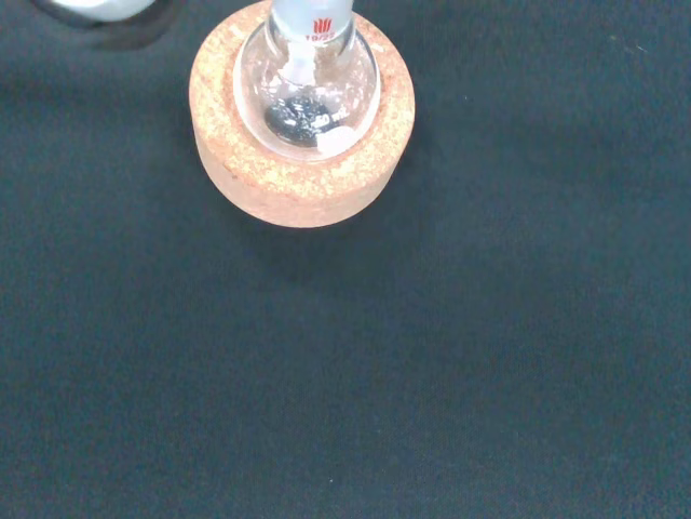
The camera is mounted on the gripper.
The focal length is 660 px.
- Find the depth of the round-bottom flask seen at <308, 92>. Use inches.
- Looks like 8.2 inches.
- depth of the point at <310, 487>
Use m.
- The point at <310, 487> sits about 0.219 meters away.
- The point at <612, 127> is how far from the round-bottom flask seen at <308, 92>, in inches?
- 5.5 inches
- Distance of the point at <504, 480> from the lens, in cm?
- Somewhere near 22.9 centimeters.
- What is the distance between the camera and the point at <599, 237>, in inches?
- About 10.3 inches from the camera.
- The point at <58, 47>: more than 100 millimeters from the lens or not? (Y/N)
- Y.
